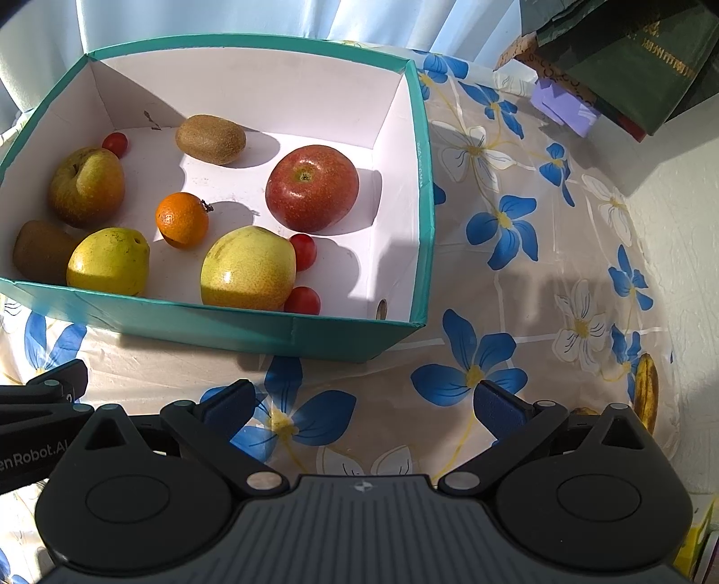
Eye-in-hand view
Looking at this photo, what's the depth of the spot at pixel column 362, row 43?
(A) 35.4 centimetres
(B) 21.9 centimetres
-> (A) 35.4 centimetres
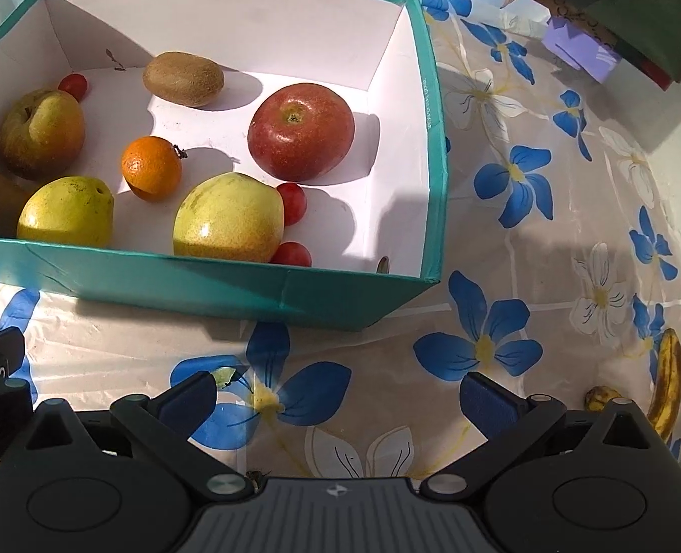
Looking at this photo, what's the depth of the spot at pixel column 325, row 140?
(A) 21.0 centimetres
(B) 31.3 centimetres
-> (A) 21.0 centimetres
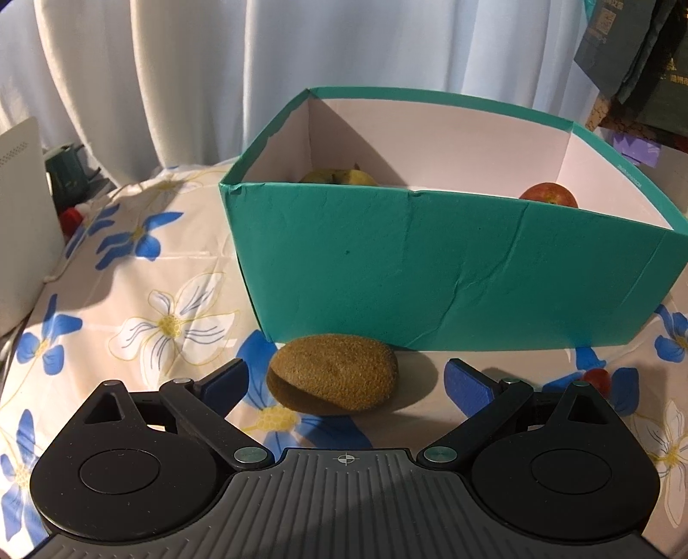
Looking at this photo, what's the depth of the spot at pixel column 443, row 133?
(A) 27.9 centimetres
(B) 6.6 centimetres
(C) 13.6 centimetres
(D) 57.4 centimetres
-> (A) 27.9 centimetres
